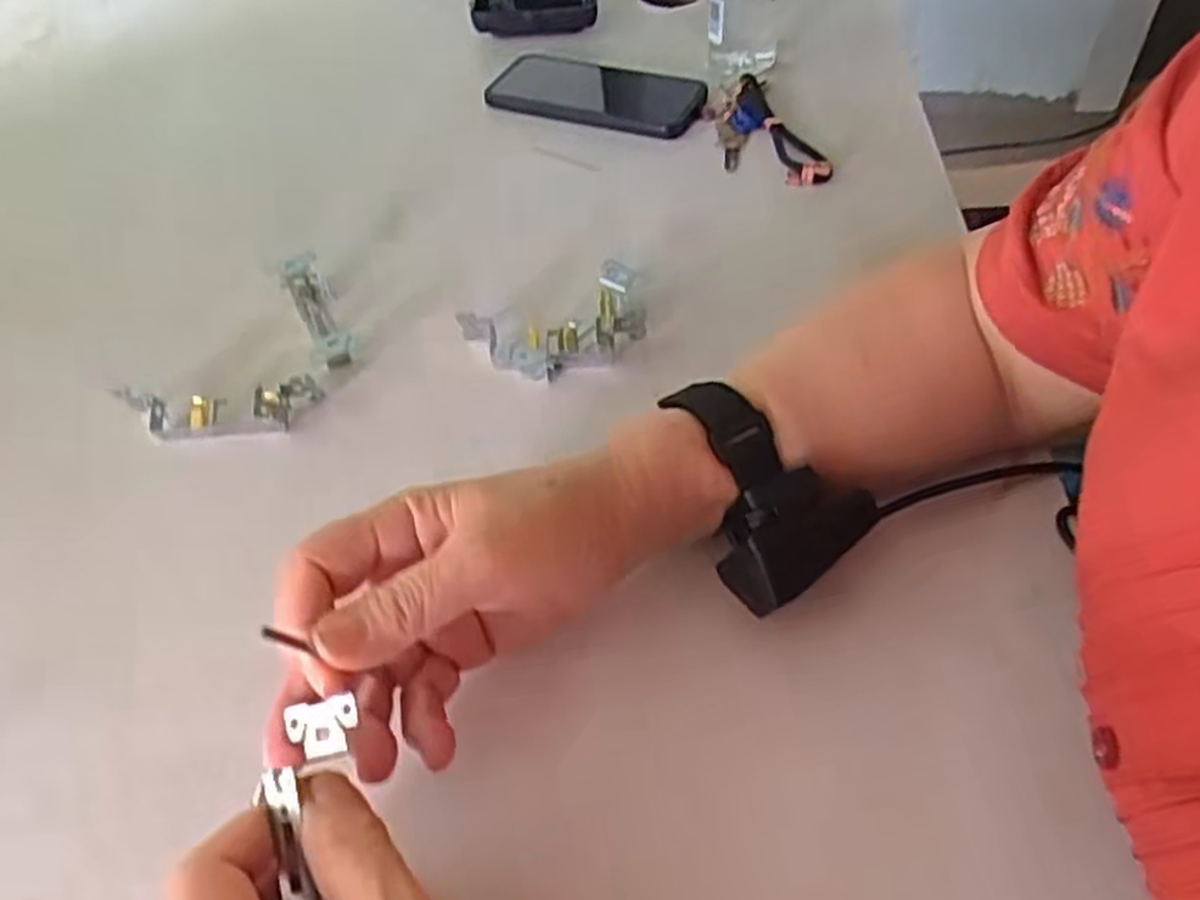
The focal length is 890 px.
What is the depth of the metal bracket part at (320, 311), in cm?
53.1
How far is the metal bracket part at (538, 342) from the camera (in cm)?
51.2
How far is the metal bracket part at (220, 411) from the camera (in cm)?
48.2
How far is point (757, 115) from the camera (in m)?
0.659
